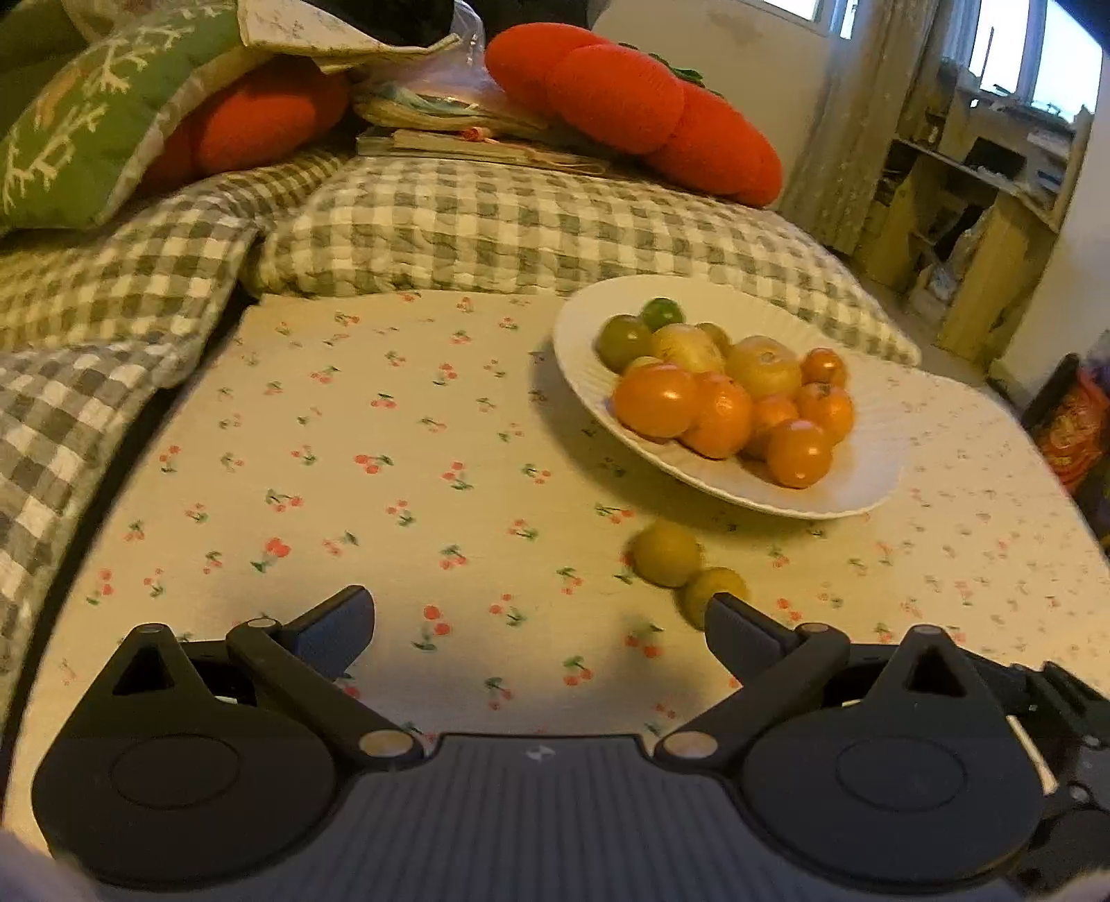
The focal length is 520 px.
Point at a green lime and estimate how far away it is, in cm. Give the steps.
Position in the image: (626, 339)
Edges: (599, 357), (646, 326)
Apparent span = √((646 - 599)² + (357 - 326)²) = 56 px
True span ≈ 2.9 cm
Depth = focal length × true span / apparent span = 520 × 2.9 / 56 = 26.9 cm
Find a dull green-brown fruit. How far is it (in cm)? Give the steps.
Position in the image: (664, 552)
Edges: (643, 531), (690, 578)
Apparent span = √((690 - 643)² + (578 - 531)²) = 66 px
True span ≈ 2.7 cm
Depth = focal length × true span / apparent span = 520 × 2.7 / 66 = 21.3 cm
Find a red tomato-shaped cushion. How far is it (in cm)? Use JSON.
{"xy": [610, 92], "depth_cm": 36.5}
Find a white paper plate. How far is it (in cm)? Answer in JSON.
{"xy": [868, 458], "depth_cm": 23.8}
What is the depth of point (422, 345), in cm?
29.8
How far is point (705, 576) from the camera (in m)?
0.192
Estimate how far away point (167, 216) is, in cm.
26.0
